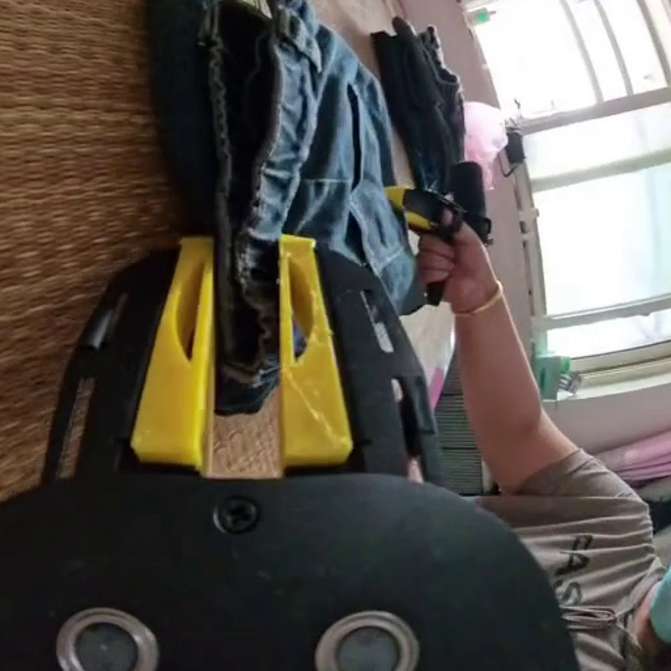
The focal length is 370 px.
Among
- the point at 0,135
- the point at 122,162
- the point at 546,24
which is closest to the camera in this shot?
the point at 0,135

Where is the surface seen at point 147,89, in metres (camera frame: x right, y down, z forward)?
(-0.121, -0.159, 0.182)

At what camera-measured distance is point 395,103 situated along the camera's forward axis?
80.5cm

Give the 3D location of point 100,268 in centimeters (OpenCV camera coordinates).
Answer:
(-12.9, -3.1, 17.3)

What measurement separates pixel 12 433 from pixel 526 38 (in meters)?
2.725

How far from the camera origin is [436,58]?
746 millimetres

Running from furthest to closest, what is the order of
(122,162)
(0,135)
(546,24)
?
(546,24) → (122,162) → (0,135)

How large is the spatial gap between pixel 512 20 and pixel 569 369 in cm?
211.2

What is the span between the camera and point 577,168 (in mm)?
1891

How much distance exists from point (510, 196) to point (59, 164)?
2331mm

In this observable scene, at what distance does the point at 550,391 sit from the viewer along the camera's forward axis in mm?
2156

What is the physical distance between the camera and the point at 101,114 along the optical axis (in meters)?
0.158

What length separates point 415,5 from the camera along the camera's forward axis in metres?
1.588

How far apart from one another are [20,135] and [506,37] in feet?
8.548

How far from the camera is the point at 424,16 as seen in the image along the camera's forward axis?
161.0cm

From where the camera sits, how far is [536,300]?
7.213 ft

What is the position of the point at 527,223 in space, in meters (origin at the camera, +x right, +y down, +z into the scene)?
(1.196, -0.598, 2.059)

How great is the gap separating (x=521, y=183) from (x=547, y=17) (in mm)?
1093

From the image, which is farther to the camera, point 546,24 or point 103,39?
point 546,24

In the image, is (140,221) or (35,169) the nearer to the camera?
(35,169)

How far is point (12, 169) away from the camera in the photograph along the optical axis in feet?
0.387

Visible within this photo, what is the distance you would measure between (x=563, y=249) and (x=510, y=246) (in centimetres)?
37.3
